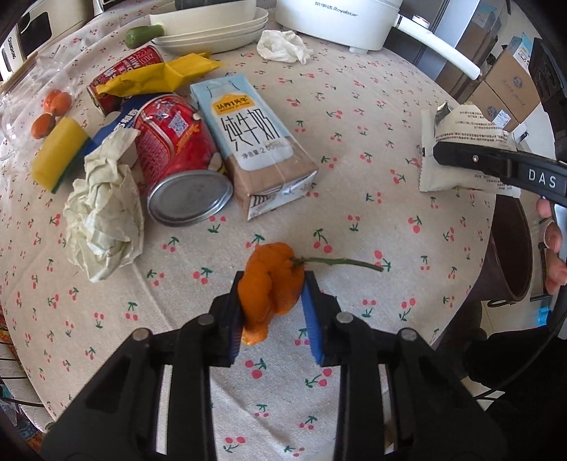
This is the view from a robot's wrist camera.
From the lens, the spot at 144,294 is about 11.7 cm away.
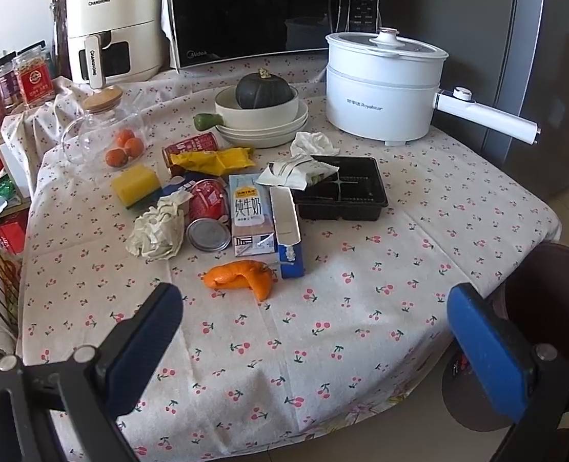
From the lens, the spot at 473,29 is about 49.1 cm away.
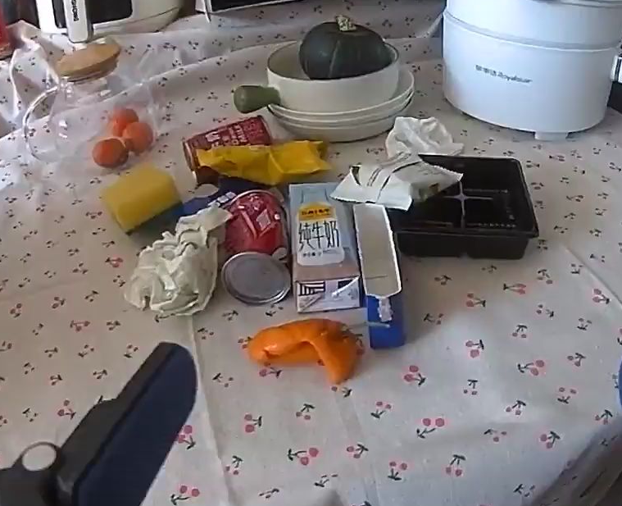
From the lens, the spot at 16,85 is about 61.0 cm away.
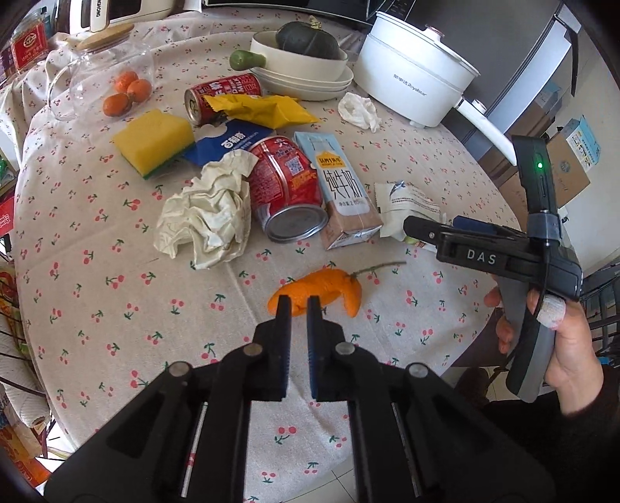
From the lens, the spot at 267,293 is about 18.0 cm away.
